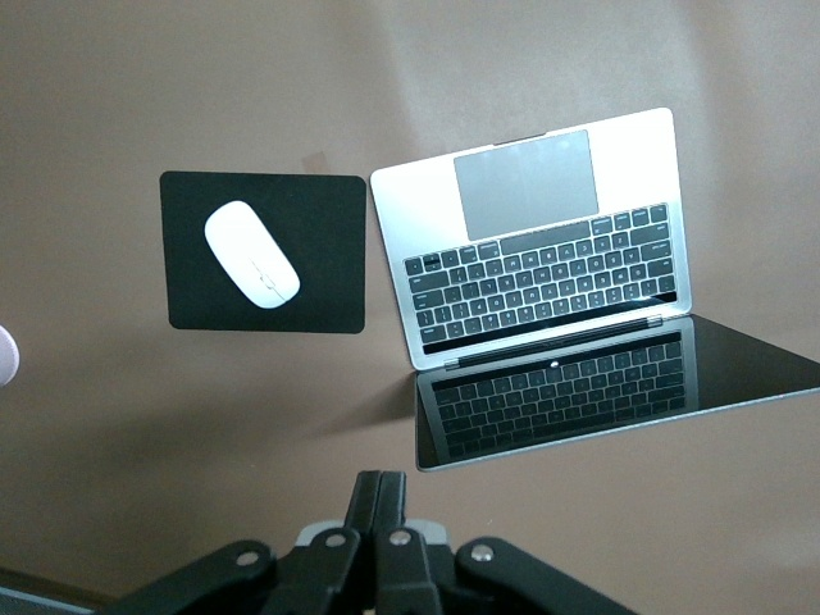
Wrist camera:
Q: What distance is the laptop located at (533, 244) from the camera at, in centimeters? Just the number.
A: 50.4
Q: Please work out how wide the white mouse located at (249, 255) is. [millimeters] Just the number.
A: 55
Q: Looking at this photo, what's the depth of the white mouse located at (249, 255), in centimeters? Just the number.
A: 48.5
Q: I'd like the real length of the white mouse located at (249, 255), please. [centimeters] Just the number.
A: 11.0
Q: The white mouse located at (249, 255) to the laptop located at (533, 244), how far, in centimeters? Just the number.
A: 28.4
